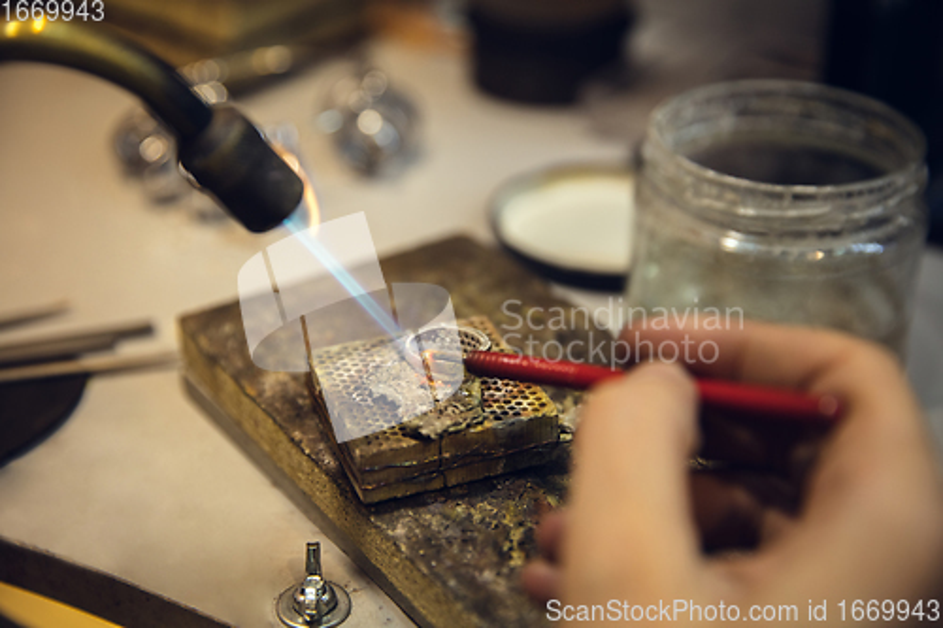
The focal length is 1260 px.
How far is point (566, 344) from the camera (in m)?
0.381
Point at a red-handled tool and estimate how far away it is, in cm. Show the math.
Location: (708, 389)
Opposite edges: (466, 359), (840, 412)
Apparent size = √((840 − 466)² + (412 − 359)²) = 378 px
Real size ≈ 8.2 cm
Distance from the camera = focal length × real size / apparent size = 1260 × 8.2 / 378 = 27.3 cm
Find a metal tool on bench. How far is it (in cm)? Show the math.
Location: (314, 598)
Opposite edges: (310, 627), (319, 544)
Apparent size = √((319 − 310)² + (627 − 544)²) = 83 px
Real size ≈ 2.1 cm
Distance from the camera = focal length × real size / apparent size = 1260 × 2.1 / 83 = 31.9 cm
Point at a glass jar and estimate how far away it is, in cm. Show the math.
Location: (779, 210)
Opposite edges: (636, 187), (923, 229)
Apparent size = √((923 − 636)² + (229 − 187)²) = 290 px
Real size ≈ 9.1 cm
Distance from the camera = focal length × real size / apparent size = 1260 × 9.1 / 290 = 39.5 cm
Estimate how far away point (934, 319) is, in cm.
45.1
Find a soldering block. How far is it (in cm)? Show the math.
Location: (419, 455)
Opposite edges: (315, 412), (557, 442)
Apparent size = √((557 − 315)² + (442 − 412)²) = 244 px
Real size ≈ 6.2 cm
Distance from the camera = focal length × real size / apparent size = 1260 × 6.2 / 244 = 32.0 cm
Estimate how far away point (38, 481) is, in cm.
36.5
